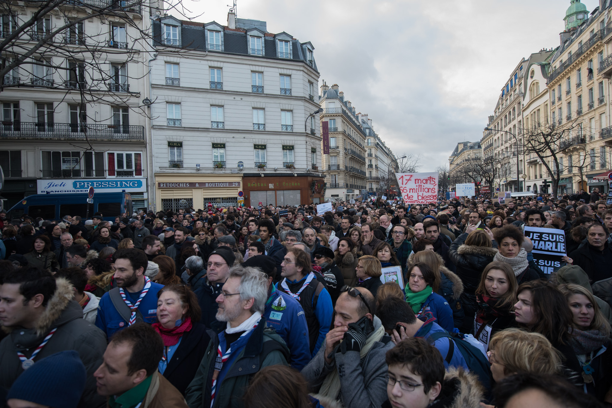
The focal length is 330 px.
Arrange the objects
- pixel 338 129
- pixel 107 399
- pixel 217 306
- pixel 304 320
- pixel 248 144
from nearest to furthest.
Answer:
pixel 107 399
pixel 304 320
pixel 217 306
pixel 248 144
pixel 338 129

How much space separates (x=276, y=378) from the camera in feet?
5.51

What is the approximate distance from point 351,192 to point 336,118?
12758 millimetres

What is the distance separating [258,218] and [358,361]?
8740mm

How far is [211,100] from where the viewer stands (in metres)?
30.4

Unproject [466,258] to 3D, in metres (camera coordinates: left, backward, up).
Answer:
(-2.18, -4.53, -0.74)

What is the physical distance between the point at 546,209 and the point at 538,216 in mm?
7370

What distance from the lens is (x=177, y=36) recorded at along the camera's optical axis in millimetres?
29266

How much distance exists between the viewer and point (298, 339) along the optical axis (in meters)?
2.89

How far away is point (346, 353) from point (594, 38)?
140 feet

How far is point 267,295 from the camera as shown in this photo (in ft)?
9.60

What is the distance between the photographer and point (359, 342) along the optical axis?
217 cm

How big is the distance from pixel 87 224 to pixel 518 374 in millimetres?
13260

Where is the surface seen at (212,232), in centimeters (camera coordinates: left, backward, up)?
(273, -969, -82)

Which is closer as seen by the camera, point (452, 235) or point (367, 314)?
point (367, 314)

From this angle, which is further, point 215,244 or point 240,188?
point 240,188

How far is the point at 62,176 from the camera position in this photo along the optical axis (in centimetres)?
2544

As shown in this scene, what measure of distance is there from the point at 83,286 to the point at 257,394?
2777 millimetres

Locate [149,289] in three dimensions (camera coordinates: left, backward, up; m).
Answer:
(1.68, -3.60, -0.92)

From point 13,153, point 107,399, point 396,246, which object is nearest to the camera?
point 107,399

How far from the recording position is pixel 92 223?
11484 mm

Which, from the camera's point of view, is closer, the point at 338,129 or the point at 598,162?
the point at 598,162

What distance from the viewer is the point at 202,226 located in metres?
8.64
